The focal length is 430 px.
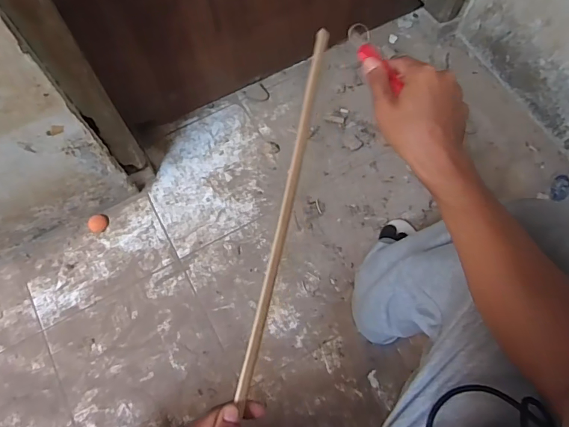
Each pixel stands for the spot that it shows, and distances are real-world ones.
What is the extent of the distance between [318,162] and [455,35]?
1.687 ft

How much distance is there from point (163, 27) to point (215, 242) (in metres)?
0.43

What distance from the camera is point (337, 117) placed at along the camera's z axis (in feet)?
3.42

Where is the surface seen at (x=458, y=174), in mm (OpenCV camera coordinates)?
(162, -36, 399)

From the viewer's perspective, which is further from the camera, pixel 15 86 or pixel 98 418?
pixel 98 418

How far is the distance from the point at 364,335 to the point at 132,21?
0.71 metres

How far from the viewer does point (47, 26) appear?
55.9cm

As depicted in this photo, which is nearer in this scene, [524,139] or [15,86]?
[15,86]

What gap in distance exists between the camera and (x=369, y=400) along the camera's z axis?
0.81 metres

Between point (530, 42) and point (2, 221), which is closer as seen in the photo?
point (2, 221)

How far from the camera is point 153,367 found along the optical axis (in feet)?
2.73

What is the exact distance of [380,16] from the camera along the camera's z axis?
1.09 meters

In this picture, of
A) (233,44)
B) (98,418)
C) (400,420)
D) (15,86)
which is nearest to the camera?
(400,420)

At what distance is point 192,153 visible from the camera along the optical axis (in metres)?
1.00

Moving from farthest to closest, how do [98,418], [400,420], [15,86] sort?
[98,418]
[15,86]
[400,420]

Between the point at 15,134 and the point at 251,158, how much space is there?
19.00 inches

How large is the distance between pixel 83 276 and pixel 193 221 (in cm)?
25.6

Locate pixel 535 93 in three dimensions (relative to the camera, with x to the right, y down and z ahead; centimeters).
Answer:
(58.6, -28.0, 99.6)

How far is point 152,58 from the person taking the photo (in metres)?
0.82

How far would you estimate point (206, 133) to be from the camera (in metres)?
1.02

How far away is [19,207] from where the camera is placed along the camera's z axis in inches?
31.64

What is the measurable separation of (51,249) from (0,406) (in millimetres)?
310

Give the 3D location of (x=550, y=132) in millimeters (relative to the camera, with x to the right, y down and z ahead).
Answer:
(624, -190, 1003)
